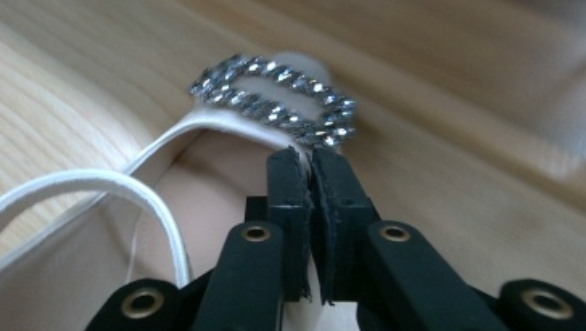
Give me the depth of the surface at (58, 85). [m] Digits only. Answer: 0.166
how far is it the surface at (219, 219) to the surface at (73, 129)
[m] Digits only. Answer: 0.086
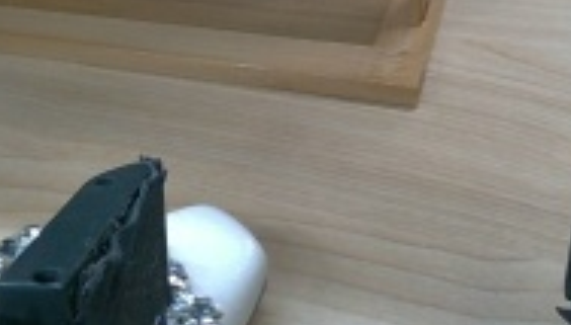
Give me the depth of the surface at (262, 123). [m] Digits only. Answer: 0.233
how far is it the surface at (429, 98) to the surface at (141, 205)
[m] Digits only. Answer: 0.161
